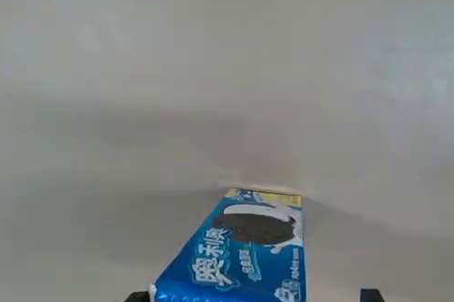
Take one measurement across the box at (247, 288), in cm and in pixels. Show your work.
Physical span ~ 6.3 cm
Endpoints: (152, 288), (305, 288)
Span in pixels = 305 - 152 = 153 px
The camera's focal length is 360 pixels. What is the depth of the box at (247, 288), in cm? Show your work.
Depth = focal length * physical span / span in pixels = 360 * 6.3 / 153 = 14.8 cm
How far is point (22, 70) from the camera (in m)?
0.29
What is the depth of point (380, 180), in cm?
29.8
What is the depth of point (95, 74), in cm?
28.7
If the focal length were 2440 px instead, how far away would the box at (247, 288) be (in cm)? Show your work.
Depth = focal length * physical span / span in pixels = 2440 * 6.3 / 153 = 100.5 cm
